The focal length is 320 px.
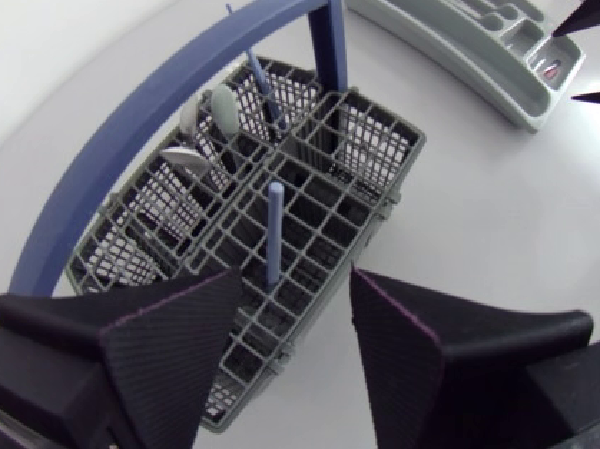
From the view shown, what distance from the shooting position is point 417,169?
0.313m

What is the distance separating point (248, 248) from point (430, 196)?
0.673ft

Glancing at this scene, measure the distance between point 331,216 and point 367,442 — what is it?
207 millimetres

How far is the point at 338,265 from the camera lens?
16.5 centimetres

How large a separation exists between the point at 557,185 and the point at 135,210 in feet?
1.381

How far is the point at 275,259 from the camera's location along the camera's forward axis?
0.464 feet

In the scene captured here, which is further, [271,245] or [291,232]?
[291,232]

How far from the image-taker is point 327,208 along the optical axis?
0.577 feet

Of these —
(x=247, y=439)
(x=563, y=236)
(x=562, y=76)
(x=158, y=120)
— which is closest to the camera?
(x=158, y=120)

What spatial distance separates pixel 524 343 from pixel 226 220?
16.2cm

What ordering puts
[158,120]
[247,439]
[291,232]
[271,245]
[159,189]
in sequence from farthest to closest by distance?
1. [247,439]
2. [159,189]
3. [291,232]
4. [271,245]
5. [158,120]

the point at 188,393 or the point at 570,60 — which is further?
the point at 570,60

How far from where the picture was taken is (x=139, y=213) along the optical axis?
19.3 centimetres

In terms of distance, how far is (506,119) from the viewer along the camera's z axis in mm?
326

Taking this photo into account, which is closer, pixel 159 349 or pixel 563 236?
pixel 159 349

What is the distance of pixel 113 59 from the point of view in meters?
0.428

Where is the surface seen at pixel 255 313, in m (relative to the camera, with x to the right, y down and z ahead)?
(-0.023, 0.046, 0.162)

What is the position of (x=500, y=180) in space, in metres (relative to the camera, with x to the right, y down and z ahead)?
(0.216, -0.042, 0.301)

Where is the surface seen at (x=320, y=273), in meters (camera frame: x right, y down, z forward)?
(0.010, 0.026, 0.170)

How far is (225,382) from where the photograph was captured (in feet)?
0.510

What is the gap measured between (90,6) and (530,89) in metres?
0.691

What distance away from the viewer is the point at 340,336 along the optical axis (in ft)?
0.874

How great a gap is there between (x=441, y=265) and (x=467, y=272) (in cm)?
2.7
